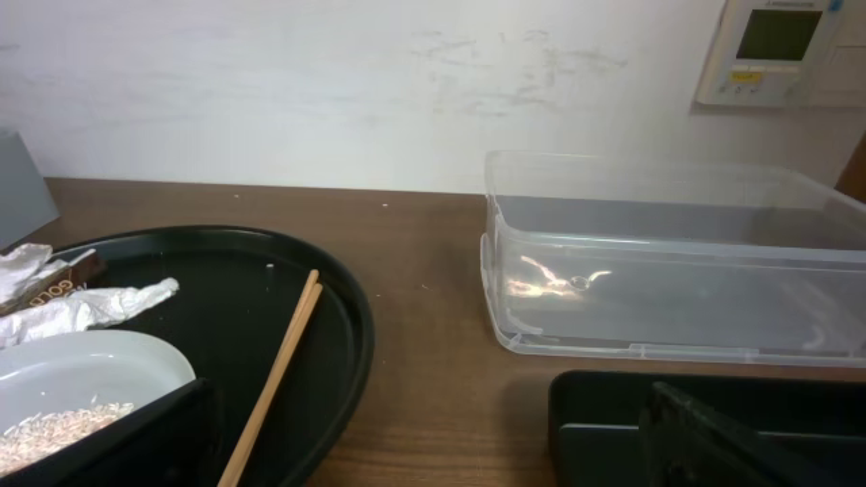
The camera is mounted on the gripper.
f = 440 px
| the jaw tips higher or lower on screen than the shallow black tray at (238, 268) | lower |
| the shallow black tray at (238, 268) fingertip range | 38cm |
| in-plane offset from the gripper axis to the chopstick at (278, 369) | 10cm to the left; 13cm down |
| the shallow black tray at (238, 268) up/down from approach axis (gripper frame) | 13cm down |
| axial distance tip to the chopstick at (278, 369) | 16cm |
